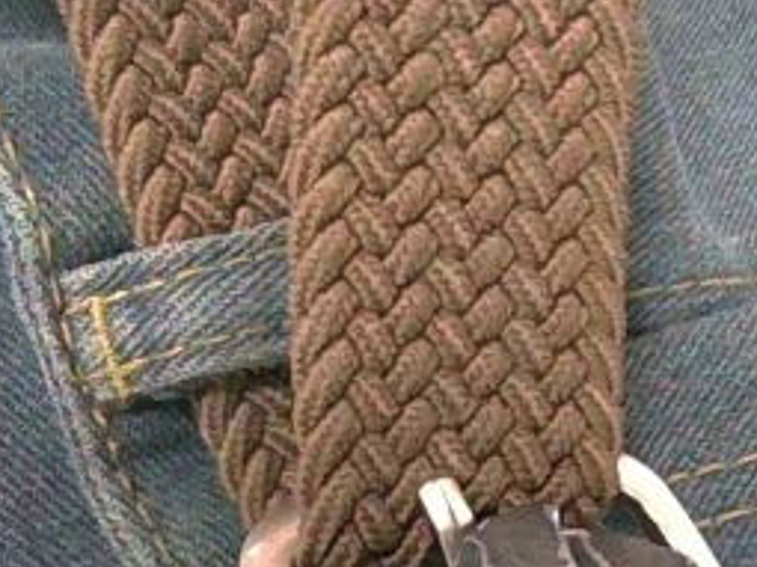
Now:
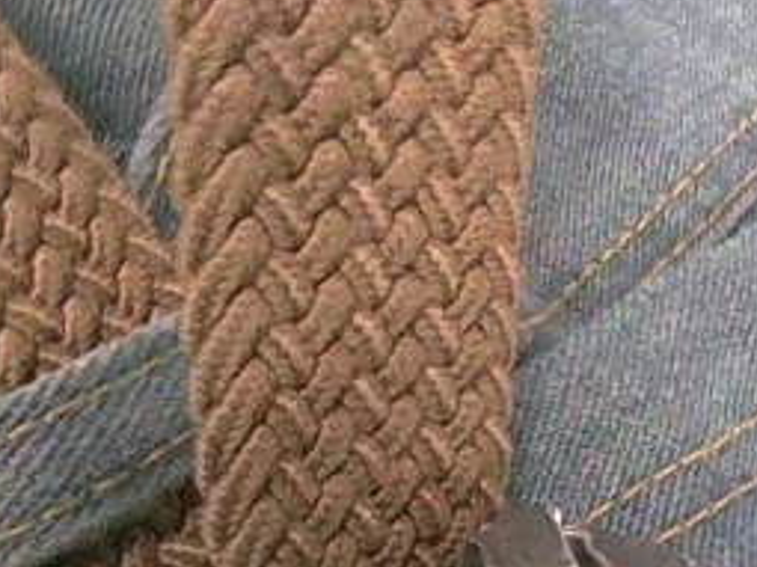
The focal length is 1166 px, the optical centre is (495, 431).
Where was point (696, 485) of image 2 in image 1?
out of view
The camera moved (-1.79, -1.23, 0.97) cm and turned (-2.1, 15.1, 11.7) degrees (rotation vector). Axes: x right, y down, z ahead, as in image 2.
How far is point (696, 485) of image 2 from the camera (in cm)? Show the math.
Match in image 1: out of view, so can't triangulate
Estimated depth ≈ 12.7 cm
